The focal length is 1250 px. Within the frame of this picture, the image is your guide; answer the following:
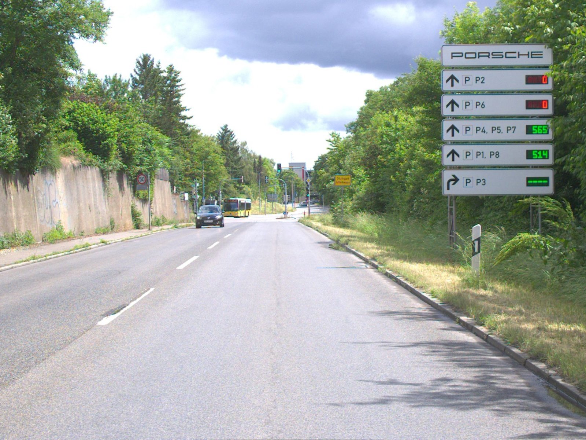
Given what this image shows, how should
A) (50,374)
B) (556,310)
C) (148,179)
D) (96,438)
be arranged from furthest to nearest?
1. (148,179)
2. (556,310)
3. (50,374)
4. (96,438)

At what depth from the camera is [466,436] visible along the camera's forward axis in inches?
323

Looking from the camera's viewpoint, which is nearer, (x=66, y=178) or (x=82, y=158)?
(x=66, y=178)

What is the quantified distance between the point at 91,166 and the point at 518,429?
48.1 metres

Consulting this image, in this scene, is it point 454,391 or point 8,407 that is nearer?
point 8,407

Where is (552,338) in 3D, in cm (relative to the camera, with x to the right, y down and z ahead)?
(255, 115, 1234)

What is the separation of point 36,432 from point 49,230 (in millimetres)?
37756

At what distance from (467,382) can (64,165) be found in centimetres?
3976

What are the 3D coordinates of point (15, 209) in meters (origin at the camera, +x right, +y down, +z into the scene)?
(-8.88, -0.32, 40.18)

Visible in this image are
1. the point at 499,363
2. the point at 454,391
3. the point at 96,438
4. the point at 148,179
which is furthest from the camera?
the point at 148,179

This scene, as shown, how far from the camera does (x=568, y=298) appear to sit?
18.6 metres

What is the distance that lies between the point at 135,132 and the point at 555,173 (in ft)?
145

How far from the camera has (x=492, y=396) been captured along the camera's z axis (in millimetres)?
9830

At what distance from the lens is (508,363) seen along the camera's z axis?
11.9 meters

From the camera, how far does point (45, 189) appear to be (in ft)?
149

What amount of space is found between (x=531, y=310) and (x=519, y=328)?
7.35 ft

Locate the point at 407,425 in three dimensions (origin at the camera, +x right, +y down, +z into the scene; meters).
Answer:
(0.78, 1.38, 8.51)

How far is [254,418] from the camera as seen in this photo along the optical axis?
28.8 feet

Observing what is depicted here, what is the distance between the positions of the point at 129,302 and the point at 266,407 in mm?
9466

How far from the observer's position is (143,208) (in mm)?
75430

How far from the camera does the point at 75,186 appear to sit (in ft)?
169

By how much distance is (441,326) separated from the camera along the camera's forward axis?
15.4 metres

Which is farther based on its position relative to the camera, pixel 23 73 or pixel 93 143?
pixel 93 143
